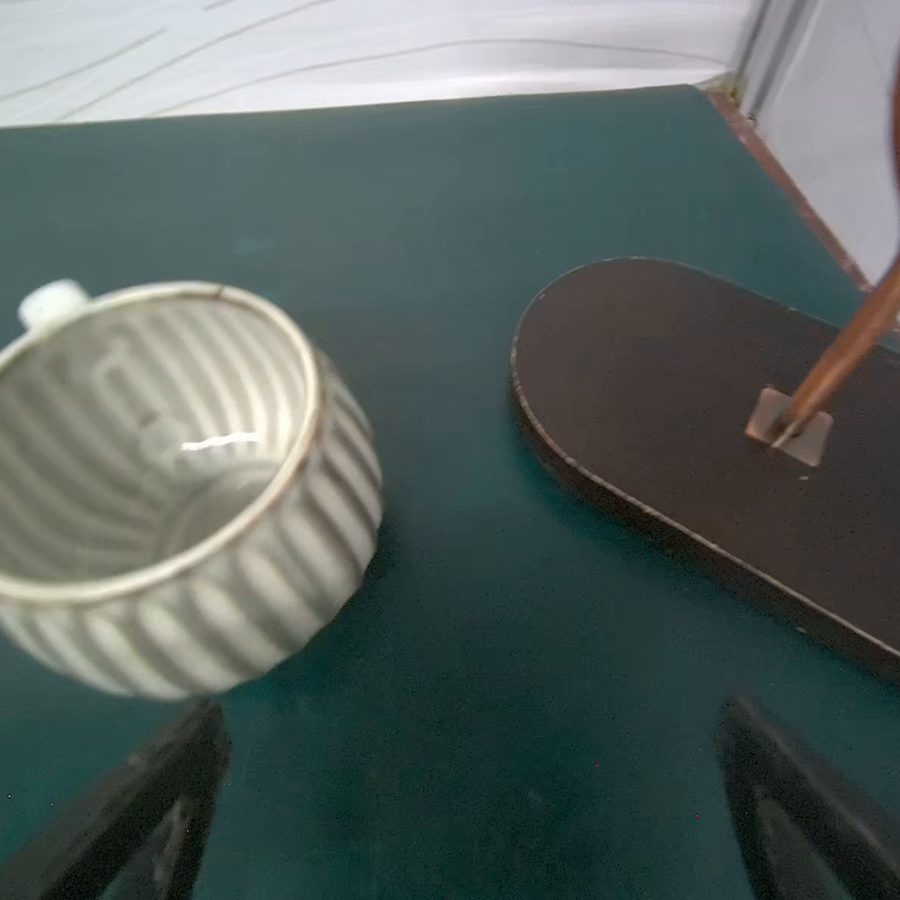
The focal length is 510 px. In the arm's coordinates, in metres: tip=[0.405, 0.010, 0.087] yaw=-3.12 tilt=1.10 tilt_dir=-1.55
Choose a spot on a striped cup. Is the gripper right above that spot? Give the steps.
Striped cup: pixel (148, 499)
Going straight down, the gripper lands at: (451, 773)
Gap right in the picture ≈ -0.104 m
Gap up in the picture ≈ 0.071 m
Picture right, in the arm's axes = (cos(yaw), sin(yaw)) = (cos(-3.12), sin(-3.12)) = (-1.000, -0.022)
Picture up, in the arm's axes = (-sin(yaw), cos(yaw)) = (0.022, -1.000)
Move = gap right × picture right + gap up × picture up = -0.104 × (-1.000, -0.022) + 0.071 × (0.022, -1.000) = (0.106, -0.069) m
Goal = tip + move = (0.405, 0.010) + (0.106, -0.069) = (0.511, -0.059) m
Distance to move = √(0.106² + (-0.069)²) = 0.126 m
Lined up (within 0.02 m)? 0.126 ≥ 0.02, so no
